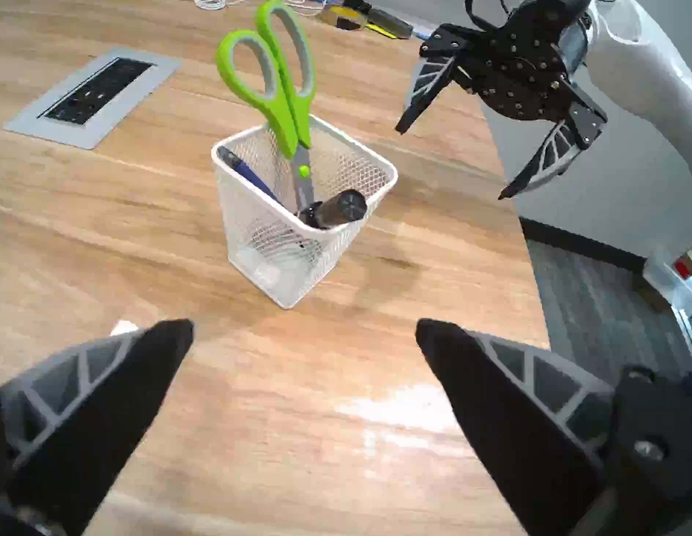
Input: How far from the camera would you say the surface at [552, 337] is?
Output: Estimated at 55.5 inches.
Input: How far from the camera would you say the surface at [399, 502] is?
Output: Estimated at 8.8 inches.
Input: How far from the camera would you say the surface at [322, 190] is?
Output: Estimated at 11.2 inches.
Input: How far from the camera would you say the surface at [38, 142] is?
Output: Estimated at 11.7 inches.
